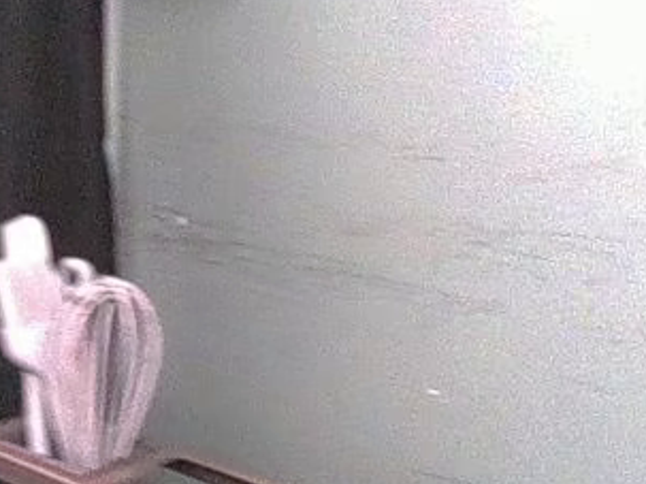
1. The spot at [583, 457] — depth?
82.1 cm
2. What depth would a depth sensor at the camera report for the spot at [369, 256]?
88.8 cm
3. how far away is the spot at [235, 79] from the camera in this shot
93.3 cm
4. How far off is the spot at [354, 150] from whoever took this picture?
88.2 cm
5. Which one is less deep in the scene, the spot at [86, 178] or the spot at [465, 1]?
The spot at [465, 1]
